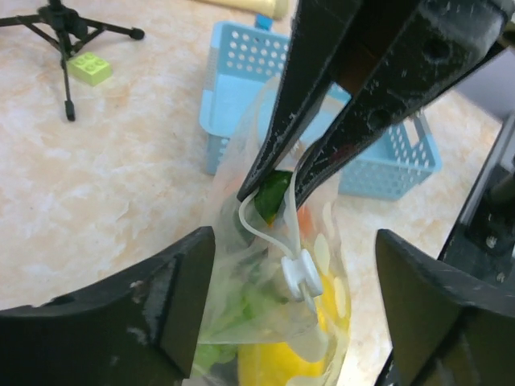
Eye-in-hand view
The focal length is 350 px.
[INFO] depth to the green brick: 439 millimeters
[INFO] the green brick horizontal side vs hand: left
